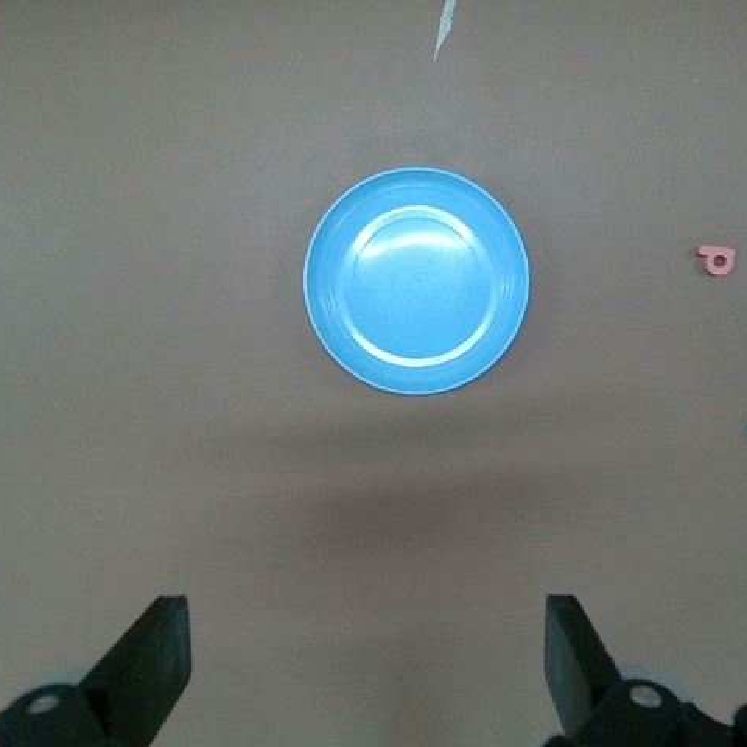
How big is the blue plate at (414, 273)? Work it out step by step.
Actual size ≈ 19.7 cm
Opposite edges: (416, 168), (416, 394)
Apparent size = 394 - 168 = 226 px
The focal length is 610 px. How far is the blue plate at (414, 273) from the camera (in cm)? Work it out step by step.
Distance from the camera = focal length · actual size / apparent size = 610 · 19.7 / 226 = 53.2 cm
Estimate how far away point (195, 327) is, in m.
0.56
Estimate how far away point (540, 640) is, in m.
0.60
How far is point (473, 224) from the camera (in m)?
0.54
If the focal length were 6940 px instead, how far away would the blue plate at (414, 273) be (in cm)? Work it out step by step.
Distance from the camera = focal length · actual size / apparent size = 6940 · 19.7 / 226 = 604.9 cm
